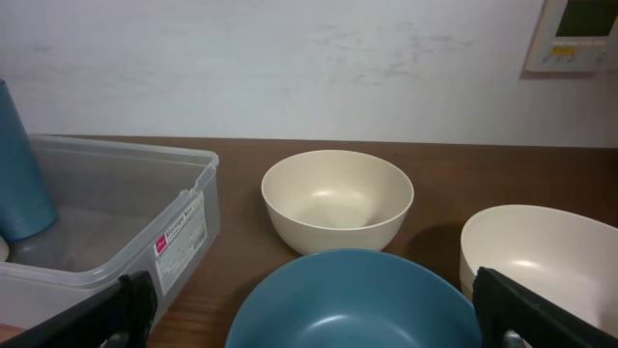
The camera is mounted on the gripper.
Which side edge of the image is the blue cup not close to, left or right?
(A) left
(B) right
B
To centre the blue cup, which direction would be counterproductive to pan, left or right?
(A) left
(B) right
B
